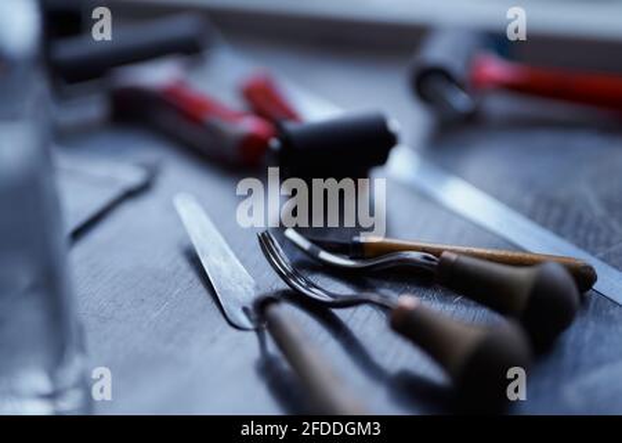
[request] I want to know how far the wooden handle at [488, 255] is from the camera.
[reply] 19.4 inches
